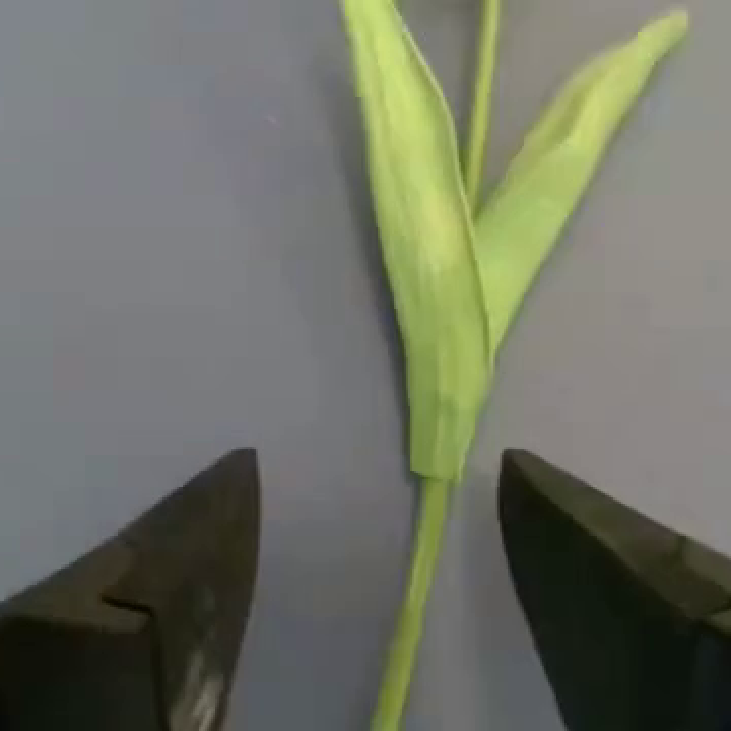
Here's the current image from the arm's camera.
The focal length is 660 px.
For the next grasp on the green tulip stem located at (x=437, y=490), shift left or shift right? Right
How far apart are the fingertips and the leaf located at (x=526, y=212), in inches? 2.3 in
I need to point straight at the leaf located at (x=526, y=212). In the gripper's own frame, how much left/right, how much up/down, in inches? 1.1 in right / 1.6 in up
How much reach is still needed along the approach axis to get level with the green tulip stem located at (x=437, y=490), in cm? 0.9 cm
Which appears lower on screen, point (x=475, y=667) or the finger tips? Point (x=475, y=667)
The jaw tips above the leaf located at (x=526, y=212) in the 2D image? No
